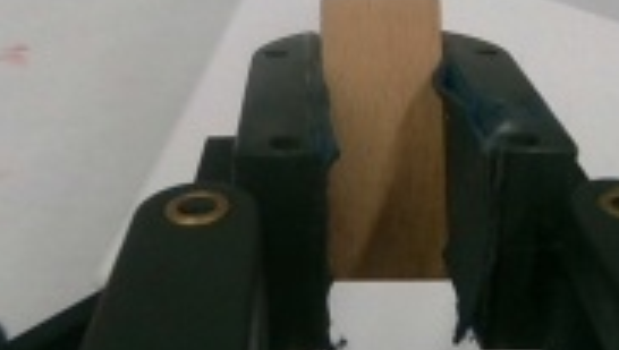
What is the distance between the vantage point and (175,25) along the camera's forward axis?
0.190m

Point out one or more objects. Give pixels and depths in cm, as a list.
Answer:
- wooden block (389,137): 10.0 cm

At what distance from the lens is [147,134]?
0.181 meters

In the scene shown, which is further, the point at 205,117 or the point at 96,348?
the point at 205,117

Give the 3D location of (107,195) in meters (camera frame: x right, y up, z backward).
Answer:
(-0.048, -0.005, -0.176)

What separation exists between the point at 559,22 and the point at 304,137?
0.123m

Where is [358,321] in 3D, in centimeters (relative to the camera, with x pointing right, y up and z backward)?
(1.1, -3.2, -16.3)

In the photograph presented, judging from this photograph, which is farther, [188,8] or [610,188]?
[188,8]

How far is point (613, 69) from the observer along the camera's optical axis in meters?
0.178

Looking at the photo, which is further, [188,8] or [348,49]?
[188,8]

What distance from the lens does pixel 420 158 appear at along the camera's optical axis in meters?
0.100

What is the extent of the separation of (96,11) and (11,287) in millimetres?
72

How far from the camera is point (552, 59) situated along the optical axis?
180 mm

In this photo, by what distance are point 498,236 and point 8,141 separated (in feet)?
0.453

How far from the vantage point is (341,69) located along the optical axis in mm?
100

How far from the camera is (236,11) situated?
0.622 ft

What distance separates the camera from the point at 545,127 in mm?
84

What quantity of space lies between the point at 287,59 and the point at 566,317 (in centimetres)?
5.0
